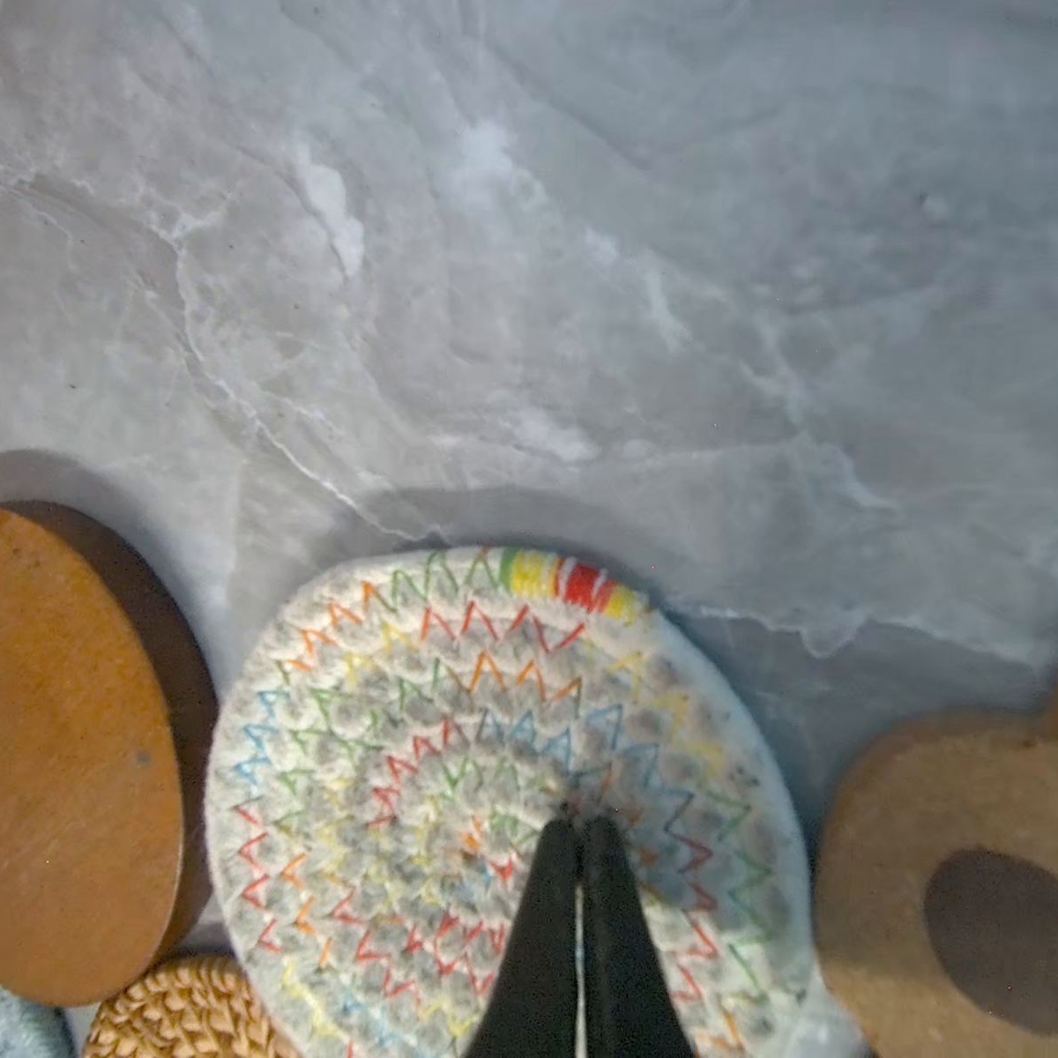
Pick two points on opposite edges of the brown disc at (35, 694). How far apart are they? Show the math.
True size ≈ 11.2 cm
Edge pixels: (35, 503), (35, 999)
Size in pixels = 999 - 503 = 496 px
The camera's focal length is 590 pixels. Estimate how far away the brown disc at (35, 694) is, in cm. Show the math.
Depth = focal length · true size / size in pixels = 590 · 11.2 / 496 = 13.3 cm
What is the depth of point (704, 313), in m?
0.09
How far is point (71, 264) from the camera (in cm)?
12.9
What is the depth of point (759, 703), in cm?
9.3
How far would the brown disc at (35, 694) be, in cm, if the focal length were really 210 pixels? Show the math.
Depth = focal length · true size / size in pixels = 210 · 11.2 / 496 = 4.7 cm
